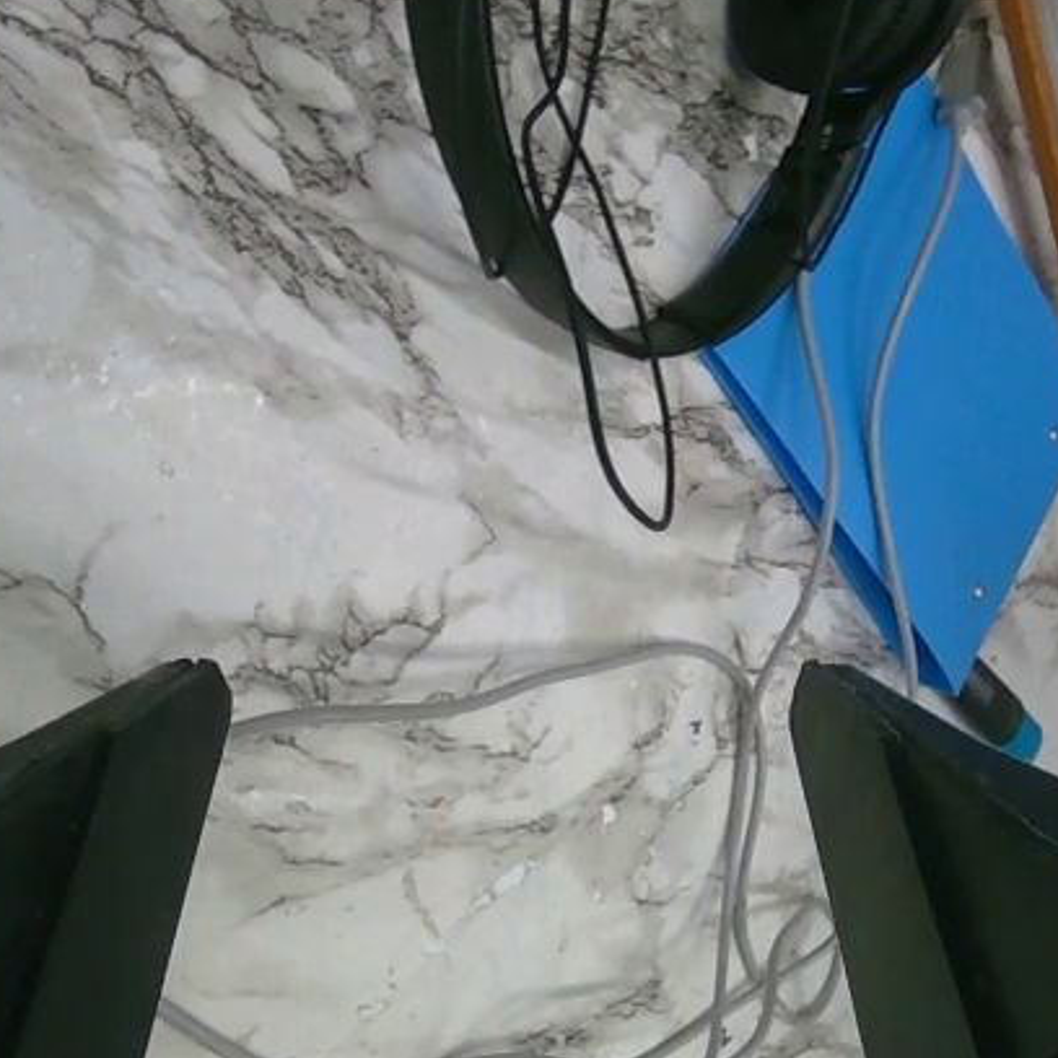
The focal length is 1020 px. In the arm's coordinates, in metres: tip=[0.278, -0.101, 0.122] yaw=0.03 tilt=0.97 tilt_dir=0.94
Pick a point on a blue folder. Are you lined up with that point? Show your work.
Blue folder: pixel (986, 408)
Spot straight below the gripper: (197, 581)
Error right in the image ≈ 0.329 m
Error up in the image ≈ 0.034 m
Image right, in the arm's axes = (cos(yaw), sin(yaw)) = (cos(0.03), sin(0.03)) = (1.000, 0.030)
Image up, in the arm's axes = (-sin(yaw), cos(yaw)) = (-0.030, 1.000)
Move = error right × image right + error up × image up = 0.329 × (1.000, 0.030) + 0.034 × (-0.030, 1.000) = (0.328, 0.044) m
New position = tip + move = (0.278, -0.101) + (0.328, 0.044) = (0.606, -0.057) m
Length of the move = √(0.328² + 0.044²) = 0.331 m
Lined up (within 0.02 m)? 0.331 ≥ 0.02, so no
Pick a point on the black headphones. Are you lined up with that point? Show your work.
Black headphones: pixel (846, 11)
Spot straight below the gripper: (197, 581)
Error right in the image ≈ 0.153 m
Error up in the image ≈ 0.139 m
Image right, in the arm's axes = (cos(yaw), sin(yaw)) = (cos(0.03), sin(0.03)) = (1.000, 0.030)
Image up, in the arm's axes = (-sin(yaw), cos(yaw)) = (-0.030, 1.000)
Move = error right × image right + error up × image up = 0.153 × (1.000, 0.030) + 0.139 × (-0.030, 1.000) = (0.149, 0.144) m
New position = tip + move = (0.278, -0.101) + (0.149, 0.144) = (0.427, 0.043) m
Length of the move = √(0.149² + 0.144²) = 0.207 m
Lined up (within 0.02 m)? 0.207 ≥ 0.02, so no
